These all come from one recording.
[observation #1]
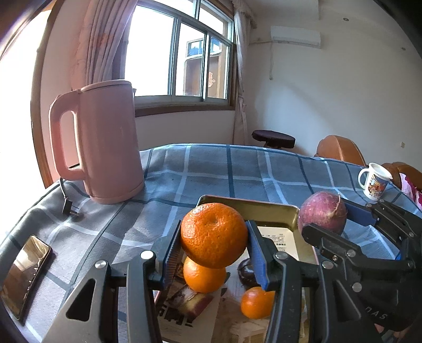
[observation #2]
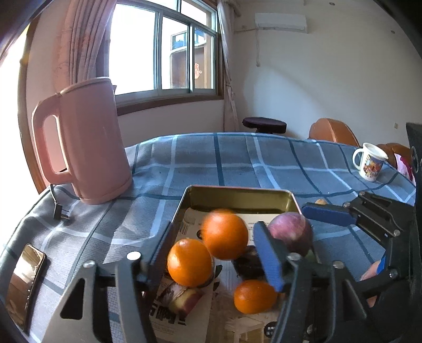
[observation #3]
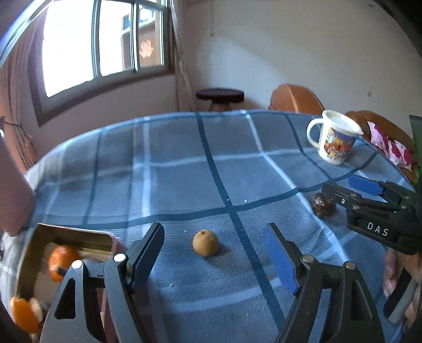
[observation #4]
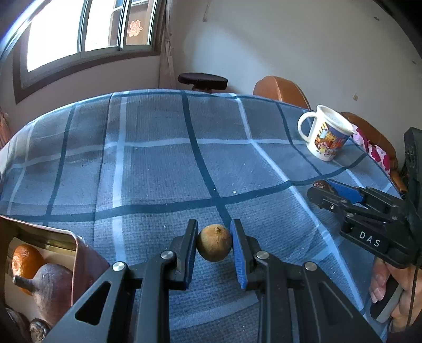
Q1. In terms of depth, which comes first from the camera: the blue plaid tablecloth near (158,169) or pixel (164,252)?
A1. Pixel (164,252).

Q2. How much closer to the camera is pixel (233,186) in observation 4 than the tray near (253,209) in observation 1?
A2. 45 mm.

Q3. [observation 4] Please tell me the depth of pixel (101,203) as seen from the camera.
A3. Around 139 mm.

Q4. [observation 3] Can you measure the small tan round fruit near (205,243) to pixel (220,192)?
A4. Around 92 mm.

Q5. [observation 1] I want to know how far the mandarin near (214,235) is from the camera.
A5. Around 92 mm.

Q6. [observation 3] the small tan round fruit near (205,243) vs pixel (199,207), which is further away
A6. Pixel (199,207).

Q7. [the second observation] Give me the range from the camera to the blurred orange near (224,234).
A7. Around 133 mm.

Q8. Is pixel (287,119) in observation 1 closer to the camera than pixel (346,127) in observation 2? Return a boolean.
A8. False

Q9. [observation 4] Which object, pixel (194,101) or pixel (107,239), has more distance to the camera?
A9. Pixel (194,101).

